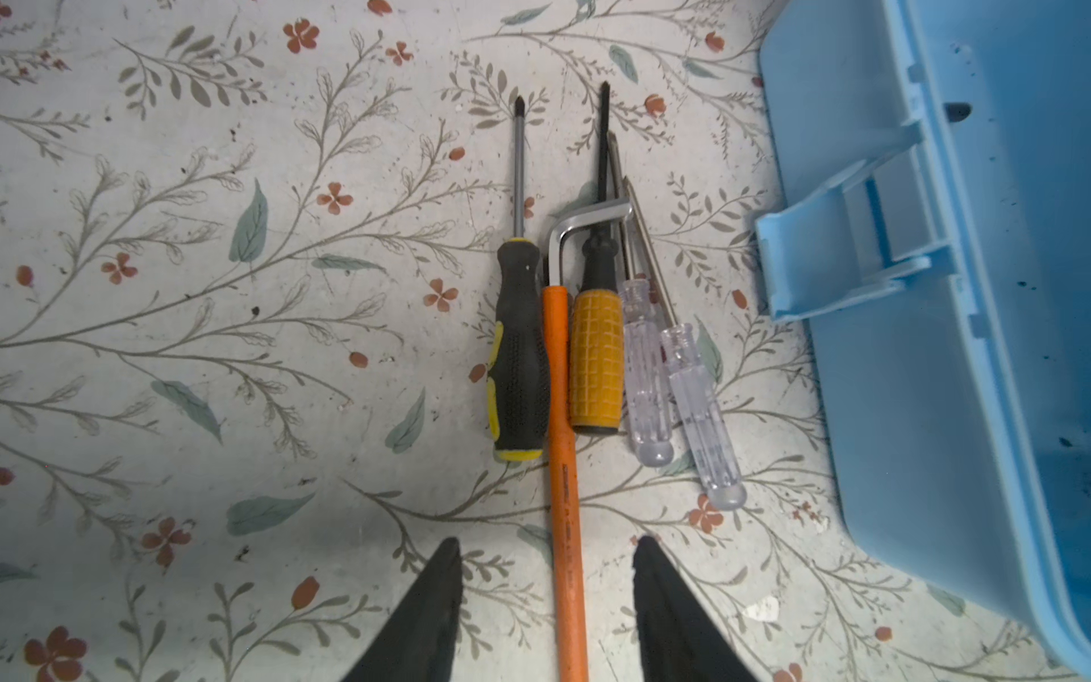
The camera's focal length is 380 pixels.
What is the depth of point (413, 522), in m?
0.154
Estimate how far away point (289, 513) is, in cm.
14.9
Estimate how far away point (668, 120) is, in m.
0.197
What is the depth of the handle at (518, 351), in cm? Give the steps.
Physical size ≈ 8.3 cm
Edge pixels: (518, 238), (518, 460)
Apparent size = 460 - 238 = 222 px
Depth = focal length · physical size / apparent size = 380 · 8.3 / 222 = 14.2 cm
